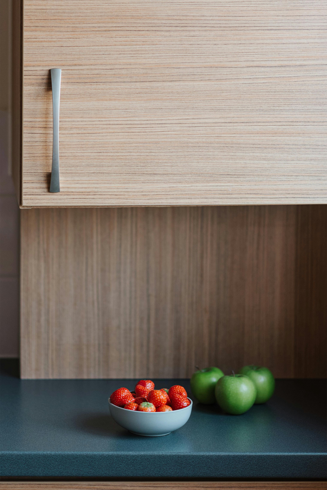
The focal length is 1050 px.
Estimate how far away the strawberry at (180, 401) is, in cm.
167.2
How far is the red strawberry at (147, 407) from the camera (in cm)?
165.1
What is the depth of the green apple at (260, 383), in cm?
181.1
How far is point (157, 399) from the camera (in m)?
1.668
